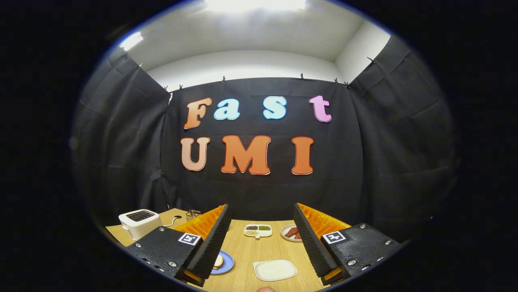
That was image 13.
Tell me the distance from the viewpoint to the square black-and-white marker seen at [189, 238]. About 0.060 m.
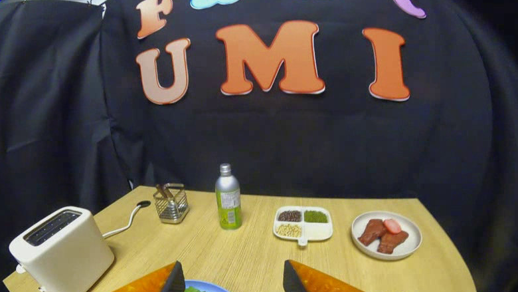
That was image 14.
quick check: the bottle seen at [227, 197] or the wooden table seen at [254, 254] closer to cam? The wooden table.
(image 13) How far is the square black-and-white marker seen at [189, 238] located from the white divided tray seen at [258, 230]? About 0.704 m.
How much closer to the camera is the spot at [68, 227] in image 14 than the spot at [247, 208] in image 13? 0.624 m.
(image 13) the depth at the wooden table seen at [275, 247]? About 0.452 m.
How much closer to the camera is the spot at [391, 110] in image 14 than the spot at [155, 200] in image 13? 0.219 m.
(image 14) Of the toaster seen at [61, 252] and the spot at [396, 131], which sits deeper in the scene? The spot at [396, 131].
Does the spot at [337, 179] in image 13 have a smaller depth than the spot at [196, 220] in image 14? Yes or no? No.
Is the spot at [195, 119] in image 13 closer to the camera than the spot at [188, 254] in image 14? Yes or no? No.
